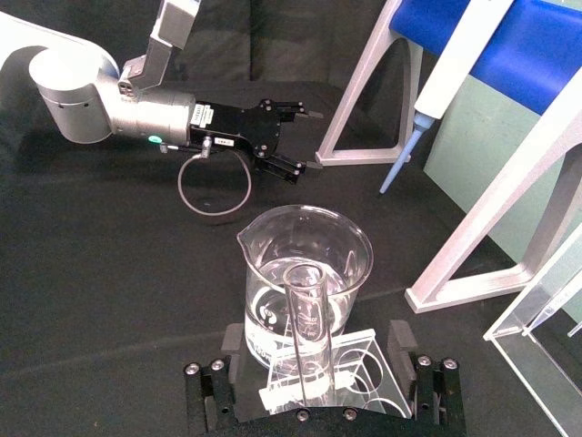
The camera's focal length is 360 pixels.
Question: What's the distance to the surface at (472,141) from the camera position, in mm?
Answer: 841

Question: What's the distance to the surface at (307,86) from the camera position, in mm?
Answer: 809

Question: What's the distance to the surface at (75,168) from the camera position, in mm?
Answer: 485

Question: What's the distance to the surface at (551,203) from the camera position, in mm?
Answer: 339

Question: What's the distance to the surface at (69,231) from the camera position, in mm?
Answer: 400

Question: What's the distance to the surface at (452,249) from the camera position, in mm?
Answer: 332

